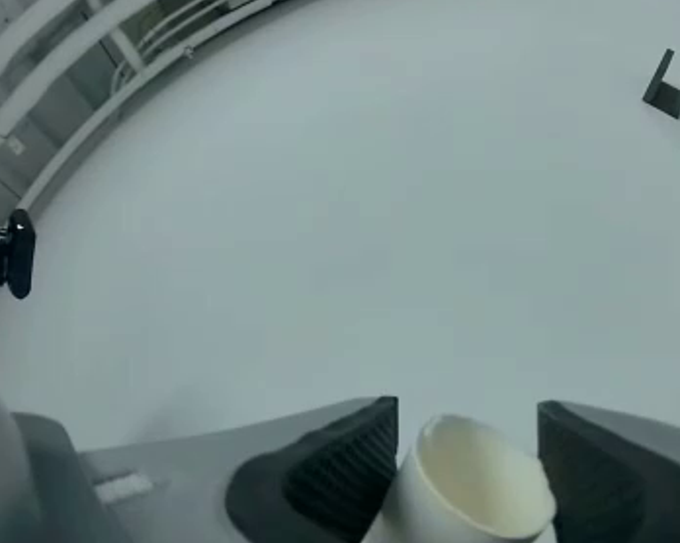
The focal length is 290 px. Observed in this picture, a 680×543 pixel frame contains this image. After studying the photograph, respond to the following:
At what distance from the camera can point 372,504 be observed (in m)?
0.097

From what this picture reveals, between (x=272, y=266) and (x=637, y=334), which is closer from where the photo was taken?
(x=637, y=334)

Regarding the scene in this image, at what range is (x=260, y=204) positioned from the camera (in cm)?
48.0

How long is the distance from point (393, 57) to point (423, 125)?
0.261 meters

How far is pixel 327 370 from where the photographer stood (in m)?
0.338

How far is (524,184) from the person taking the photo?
34.7 cm

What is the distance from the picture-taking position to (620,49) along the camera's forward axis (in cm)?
40.5

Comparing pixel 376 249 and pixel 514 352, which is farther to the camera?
pixel 376 249

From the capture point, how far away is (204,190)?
54.5 centimetres

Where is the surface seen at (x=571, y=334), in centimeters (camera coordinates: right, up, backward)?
(24.5, -7.6, -25.2)

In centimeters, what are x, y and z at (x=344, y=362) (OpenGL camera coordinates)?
(0.2, -10.1, -33.4)

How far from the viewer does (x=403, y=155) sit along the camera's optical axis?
1.424 feet

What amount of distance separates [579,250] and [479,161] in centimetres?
19.9

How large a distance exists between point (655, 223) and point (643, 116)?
0.920 ft

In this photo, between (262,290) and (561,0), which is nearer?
(262,290)

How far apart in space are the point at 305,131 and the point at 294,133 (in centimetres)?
2.3

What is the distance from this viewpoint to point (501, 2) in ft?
1.993
